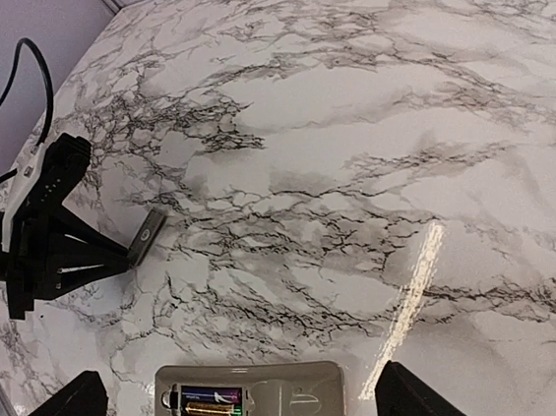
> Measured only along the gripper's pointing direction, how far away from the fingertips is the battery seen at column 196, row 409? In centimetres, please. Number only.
5.9
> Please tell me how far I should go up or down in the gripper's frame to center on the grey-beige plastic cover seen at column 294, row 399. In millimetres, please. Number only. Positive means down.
78
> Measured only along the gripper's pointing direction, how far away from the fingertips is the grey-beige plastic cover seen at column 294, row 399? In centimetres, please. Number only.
4.6
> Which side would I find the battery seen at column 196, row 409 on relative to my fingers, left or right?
left
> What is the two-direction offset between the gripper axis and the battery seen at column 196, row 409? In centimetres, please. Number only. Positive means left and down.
[2.7, 10.9]
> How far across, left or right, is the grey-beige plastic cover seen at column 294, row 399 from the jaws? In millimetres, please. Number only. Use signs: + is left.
-31
